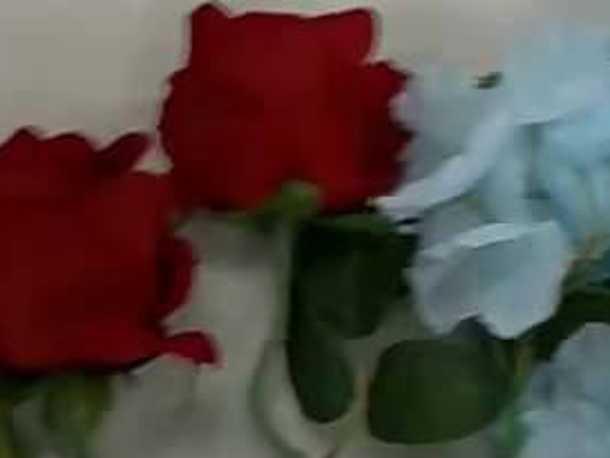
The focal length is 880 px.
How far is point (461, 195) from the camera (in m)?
0.258
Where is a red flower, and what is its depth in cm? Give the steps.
Location: (246, 108)
Edges: (164, 107), (389, 107)
Size in pixels = 389 - 164 = 225 px
Physical size ≈ 7.1 cm
Depth = focal length * physical size / size in pixels = 880 * 7.1 / 225 = 27.8 cm
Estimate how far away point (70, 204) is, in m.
0.226
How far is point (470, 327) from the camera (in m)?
0.279
